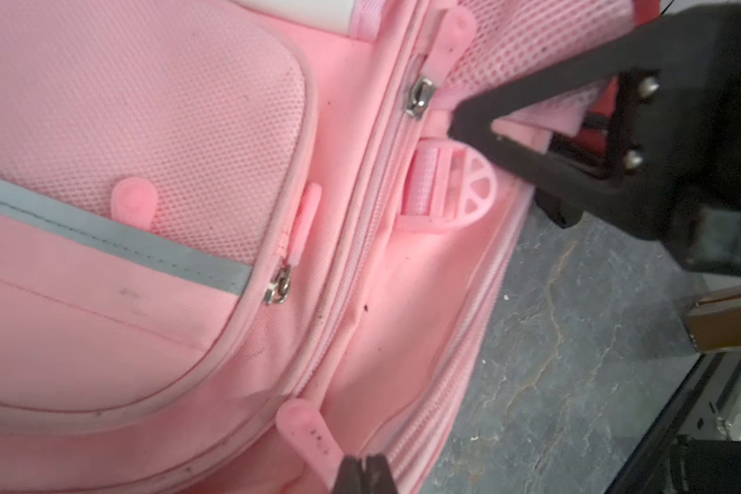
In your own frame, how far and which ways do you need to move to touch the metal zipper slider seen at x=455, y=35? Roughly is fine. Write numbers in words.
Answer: four centimetres right, eight centimetres up and eleven centimetres forward
